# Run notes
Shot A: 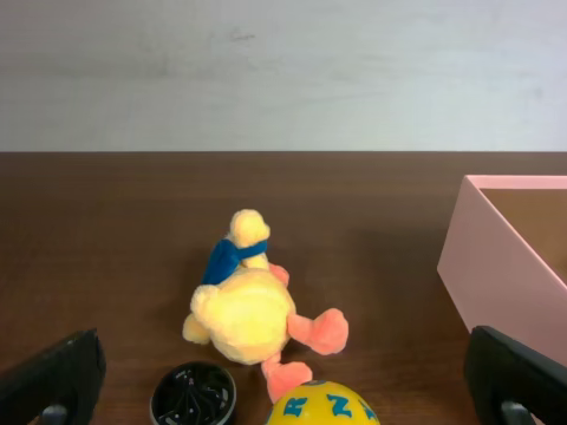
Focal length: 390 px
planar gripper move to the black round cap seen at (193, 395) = Left by 5.7 centimeters, down by 12.9 centimeters.
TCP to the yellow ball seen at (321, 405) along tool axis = 5.6 centimeters.
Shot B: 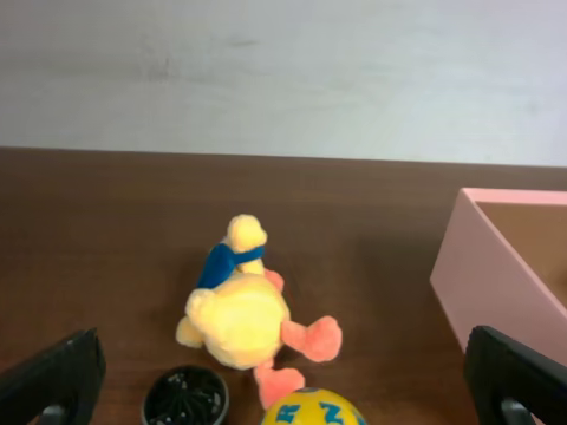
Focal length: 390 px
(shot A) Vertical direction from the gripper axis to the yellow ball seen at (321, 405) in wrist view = Down.
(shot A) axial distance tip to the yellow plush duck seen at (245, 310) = 13.2 centimeters.
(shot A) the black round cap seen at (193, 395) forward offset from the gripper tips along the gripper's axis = 8.8 centimeters.
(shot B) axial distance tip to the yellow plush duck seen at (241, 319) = 12.9 centimeters.
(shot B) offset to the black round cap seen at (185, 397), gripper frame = Left by 6.1 centimeters, down by 13.1 centimeters, forward by 8.9 centimeters.
